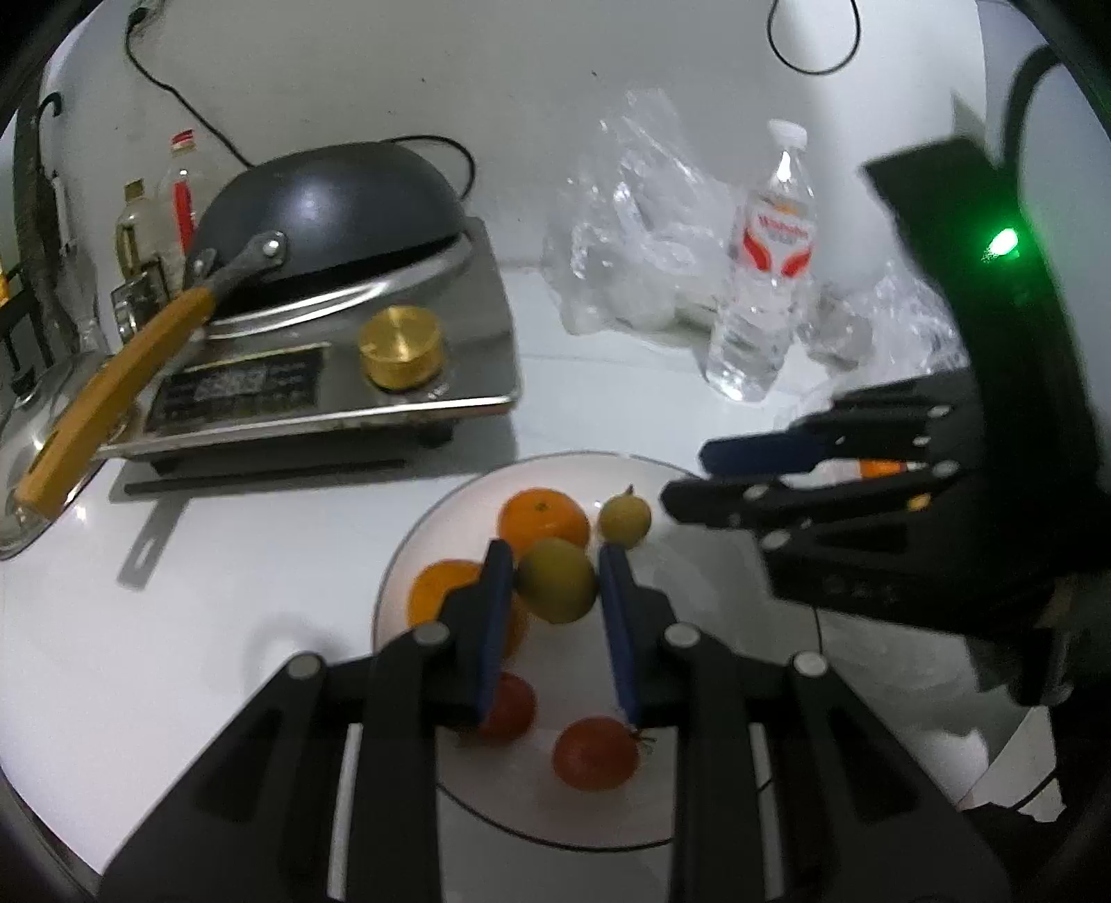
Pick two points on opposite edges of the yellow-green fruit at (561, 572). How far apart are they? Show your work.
Real size ≈ 2.3 cm
Endpoints: (539, 617), (575, 545)
Size in pixels = √((575 - 539)² + (617 - 545)²) = 80 px
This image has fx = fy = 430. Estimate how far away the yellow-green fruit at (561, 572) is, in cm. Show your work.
Distance from the camera = focal length · real size / size in pixels = 430 · 2.3 / 80 = 12.4 cm
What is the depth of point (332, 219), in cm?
25.2
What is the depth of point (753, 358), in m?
0.304
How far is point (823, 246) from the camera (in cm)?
60.3
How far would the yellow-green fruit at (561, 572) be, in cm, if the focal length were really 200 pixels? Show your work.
Distance from the camera = focal length · real size / size in pixels = 200 · 2.3 / 80 = 5.7 cm
